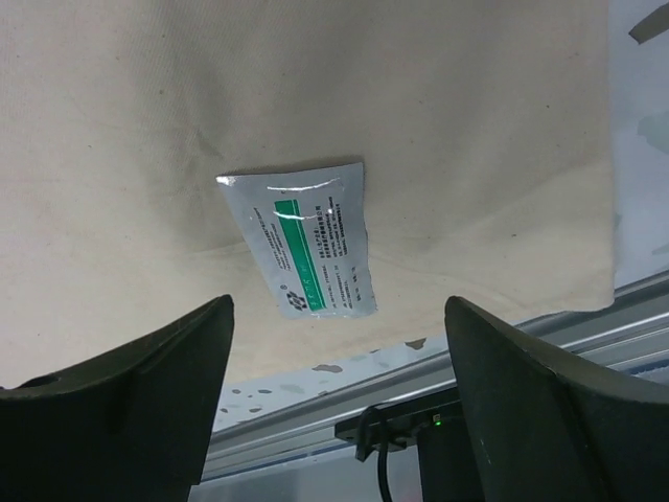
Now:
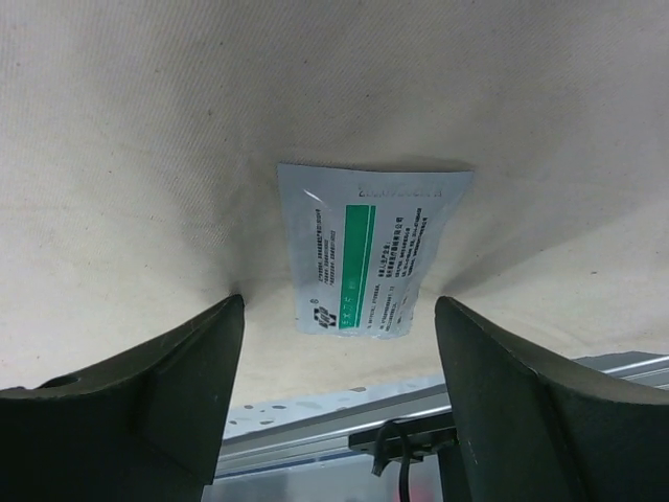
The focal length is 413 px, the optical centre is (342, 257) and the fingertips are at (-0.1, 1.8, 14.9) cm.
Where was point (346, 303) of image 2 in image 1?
[306, 285]
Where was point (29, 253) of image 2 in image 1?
[29, 224]
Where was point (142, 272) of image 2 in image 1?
[123, 241]
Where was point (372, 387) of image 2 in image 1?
[345, 365]
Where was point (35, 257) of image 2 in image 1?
[34, 228]
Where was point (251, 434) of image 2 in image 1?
[242, 425]
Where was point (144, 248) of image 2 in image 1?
[122, 217]
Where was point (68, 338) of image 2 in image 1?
[65, 312]
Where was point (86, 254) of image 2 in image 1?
[76, 224]
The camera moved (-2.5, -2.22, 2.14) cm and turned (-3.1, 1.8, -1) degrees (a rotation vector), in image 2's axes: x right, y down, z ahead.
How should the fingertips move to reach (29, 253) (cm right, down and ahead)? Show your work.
Same point in image 1: (29, 224)
Lens distortion: small
Without the rotation = (29, 224) rotated by (3.1, -1.8, 1) degrees = (7, 195)
Parallax in y = 195 - 253 = -58 px
Pixels from centre = 195 - 257 = -62 px
Depth = (focal length × move down - pixels from centre × move ahead) / parallax = (413 × (-2.22) - (-62) × 2.14) / (-58) = (-916.86 - (-132.68)) / (-58) = -784.18 / (-58) = 13.5 cm
Right of the camera ≈ -10.4 cm
Down from the camera ≈ -0.1 cm
Offset = (right, down, depth) - fingertips = (-10.4, -0.1, 13.5) - (-0.1, 1.8, 14.9) = (-10.3, -1.9, -1.4) cm
Is that point where the fingertips would close? no
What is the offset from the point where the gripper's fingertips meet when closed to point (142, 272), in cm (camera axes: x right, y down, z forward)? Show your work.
Same point in image 1: (123, 241)
Lens distortion: small
Without the rotation = (123, 241) rotated by (3.1, -1.8, 1) degrees = (106, 214)
Parallax in y = 214 - 272 = -58 px
Pixels from centre = 214 - 257 = -43 px
Depth = (focal length × move down - pixels from centre × move ahead) / parallax = (413 × (-2.22) - (-43) × 2.14) / (-58) = (-916.86 - (-92.02)) / (-58) = -824.84 / (-58) = 14.2 cm
Right of the camera = (x - centre x) × depth / focal length = (142 - 342) × 14.2 / 413 = -6.9 cm
Down from the camera = (y - centre y) × depth / focal length = (272 - 257) × 14.2 / 413 = 0.5 cm
Offset = (right, down, depth) - fingertips = (-6.9, 0.5, 14.2) - (-0.1, 1.8, 14.9) = (-6.8, -1.3, -0.7) cm
Is that point where the fingertips would close? no
